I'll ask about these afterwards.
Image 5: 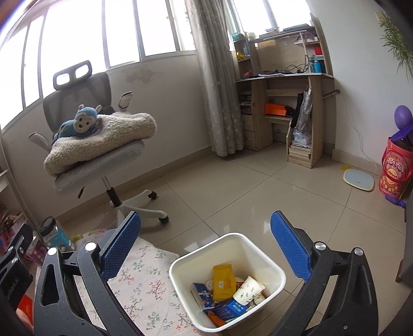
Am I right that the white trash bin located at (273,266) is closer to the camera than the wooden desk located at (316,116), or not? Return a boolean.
True
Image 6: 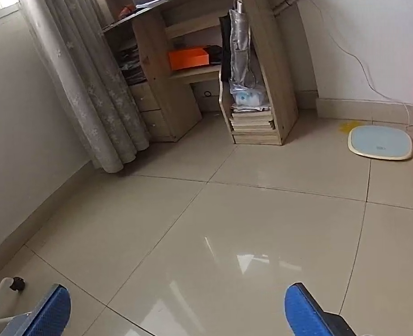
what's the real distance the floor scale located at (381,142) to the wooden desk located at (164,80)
Looks like 106.0 centimetres.
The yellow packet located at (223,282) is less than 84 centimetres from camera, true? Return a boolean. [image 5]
True
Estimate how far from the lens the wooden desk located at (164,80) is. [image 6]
Maybe 139.3 centimetres.
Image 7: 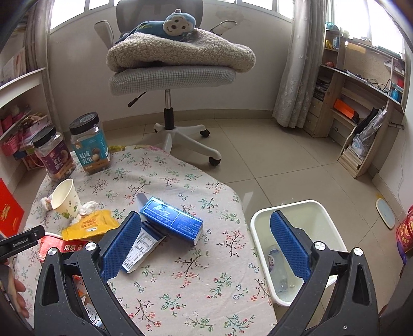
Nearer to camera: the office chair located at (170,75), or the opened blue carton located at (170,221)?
The opened blue carton, by the look of it.
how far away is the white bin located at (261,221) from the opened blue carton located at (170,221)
The distance is about 20.5 centimetres.
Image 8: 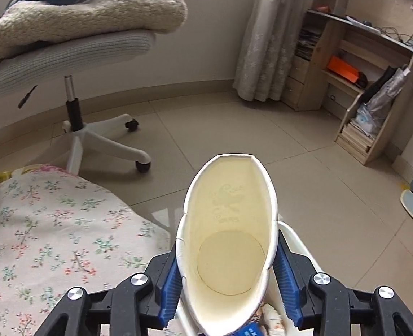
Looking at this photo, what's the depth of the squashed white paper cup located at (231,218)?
Estimated at 12.5 centimetres.
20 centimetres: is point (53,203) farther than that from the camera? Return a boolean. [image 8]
True
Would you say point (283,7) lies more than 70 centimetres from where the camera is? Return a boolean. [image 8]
True
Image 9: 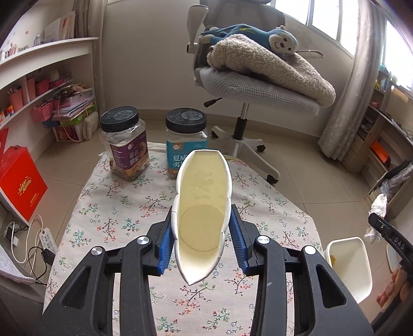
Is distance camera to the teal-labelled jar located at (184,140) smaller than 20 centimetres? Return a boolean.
False
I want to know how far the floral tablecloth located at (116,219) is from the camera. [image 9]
Maybe 29.7 centimetres.
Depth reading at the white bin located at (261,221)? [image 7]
That's 33.1 centimetres.
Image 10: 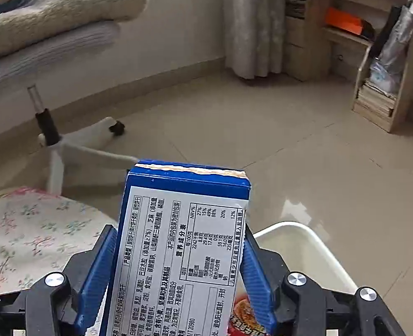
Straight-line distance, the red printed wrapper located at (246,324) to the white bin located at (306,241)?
I get 19.3 centimetres.
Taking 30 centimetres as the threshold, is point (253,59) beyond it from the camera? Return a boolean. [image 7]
True
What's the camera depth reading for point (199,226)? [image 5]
It's roughly 81.6 centimetres from the lens.
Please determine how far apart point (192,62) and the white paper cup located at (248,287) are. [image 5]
About 167.2 centimetres, straight-line.
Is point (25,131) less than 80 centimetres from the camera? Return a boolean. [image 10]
False
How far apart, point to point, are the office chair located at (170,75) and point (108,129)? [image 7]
It's about 103.8 centimetres.
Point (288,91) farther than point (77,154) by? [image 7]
72.5 centimetres farther.
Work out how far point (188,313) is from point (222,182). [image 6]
Close to 53.0 centimetres.
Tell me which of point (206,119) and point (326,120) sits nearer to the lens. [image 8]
That would be point (206,119).
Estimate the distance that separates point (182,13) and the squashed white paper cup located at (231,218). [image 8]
Approximately 57.6 centimetres.
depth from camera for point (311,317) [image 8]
Depth: 5.6 centimetres.
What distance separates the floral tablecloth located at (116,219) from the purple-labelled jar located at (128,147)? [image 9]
Approximately 16.0 centimetres.
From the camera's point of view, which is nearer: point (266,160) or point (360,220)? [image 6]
The closer one is point (360,220).
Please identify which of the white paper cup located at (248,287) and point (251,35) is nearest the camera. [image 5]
Going with the white paper cup located at (248,287).
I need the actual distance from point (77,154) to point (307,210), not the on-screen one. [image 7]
Around 63.4 centimetres, point to point.
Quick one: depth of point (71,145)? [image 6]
I'd say 136.4 centimetres.
